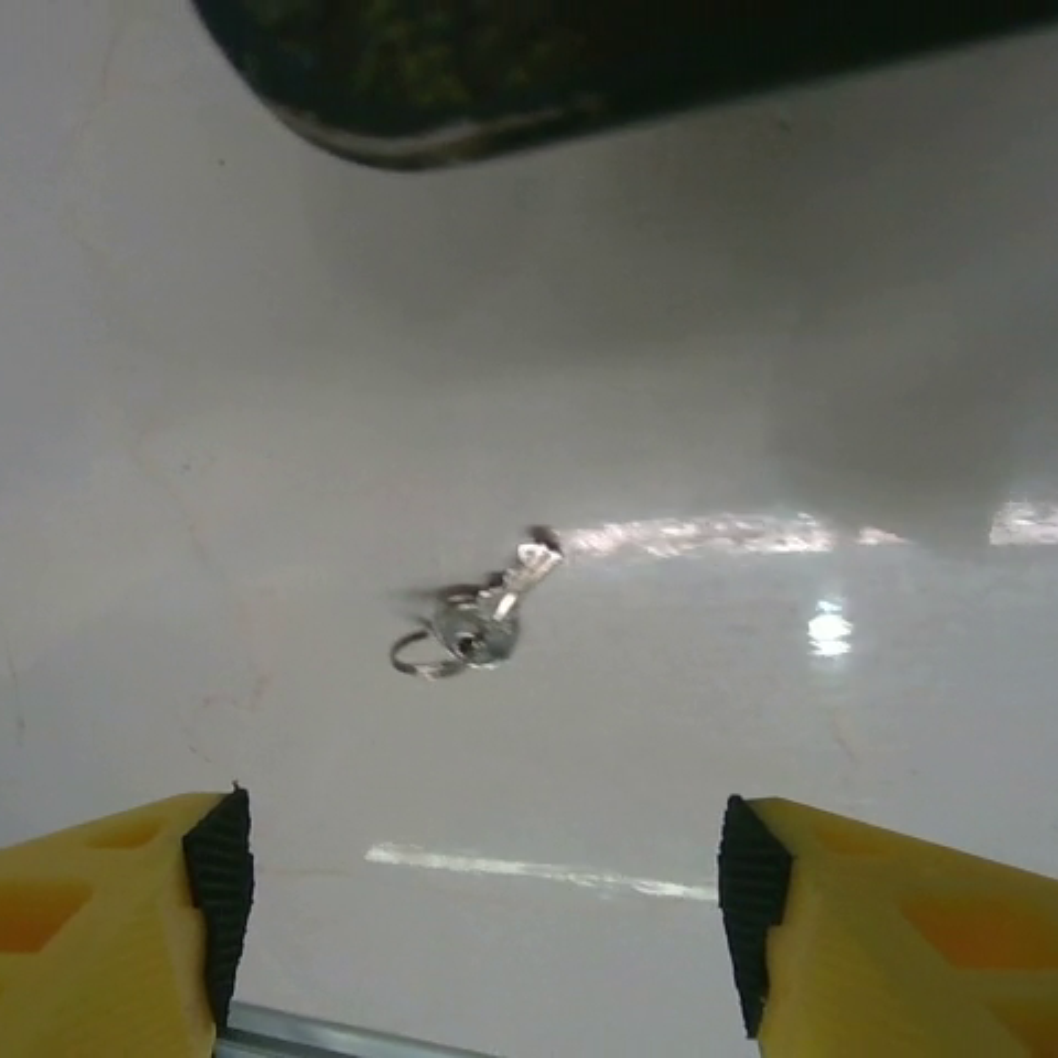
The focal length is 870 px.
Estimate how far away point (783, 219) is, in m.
0.110
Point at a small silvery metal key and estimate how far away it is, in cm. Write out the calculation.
Location: (472, 627)
Opposite edges: (465, 588), (510, 656)
Apparent size = sqrt((510 - 465)**2 + (656 - 588)**2) = 82 px
Real size ~ 1.5 cm
Depth = focal length * real size / apparent size = 870 * 1.5 / 82 = 15.9 cm
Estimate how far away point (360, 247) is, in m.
0.134
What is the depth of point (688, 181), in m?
0.112
